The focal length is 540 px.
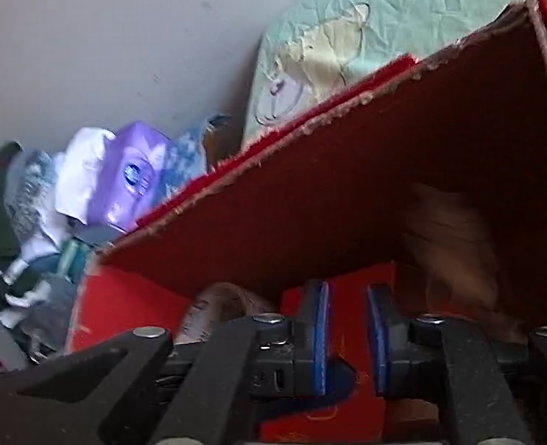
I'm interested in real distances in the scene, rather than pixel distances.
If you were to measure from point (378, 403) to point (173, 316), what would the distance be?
0.170m

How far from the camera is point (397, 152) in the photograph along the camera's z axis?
21.2 cm

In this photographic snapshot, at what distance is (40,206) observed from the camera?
0.697m

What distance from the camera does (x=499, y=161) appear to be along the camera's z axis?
20.6 centimetres

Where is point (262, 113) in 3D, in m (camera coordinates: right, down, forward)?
(-0.012, -0.107, 0.537)

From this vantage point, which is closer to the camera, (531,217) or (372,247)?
(531,217)

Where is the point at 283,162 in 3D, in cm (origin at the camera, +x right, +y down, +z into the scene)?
(0.4, -2.5, 22.7)

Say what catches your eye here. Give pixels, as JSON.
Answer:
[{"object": "envelope", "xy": [341, 292]}]

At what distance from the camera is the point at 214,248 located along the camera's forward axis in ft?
0.983

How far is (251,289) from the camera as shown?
0.336 m

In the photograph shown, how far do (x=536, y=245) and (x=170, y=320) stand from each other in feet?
0.751

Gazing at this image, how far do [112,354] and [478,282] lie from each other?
191 mm

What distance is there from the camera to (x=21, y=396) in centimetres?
6.9

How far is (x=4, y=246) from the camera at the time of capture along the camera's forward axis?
655 mm

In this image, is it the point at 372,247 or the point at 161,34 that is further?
the point at 161,34

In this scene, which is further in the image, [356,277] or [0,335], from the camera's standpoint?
[0,335]

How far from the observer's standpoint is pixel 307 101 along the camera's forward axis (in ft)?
1.583

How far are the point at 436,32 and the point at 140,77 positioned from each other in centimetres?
47.2
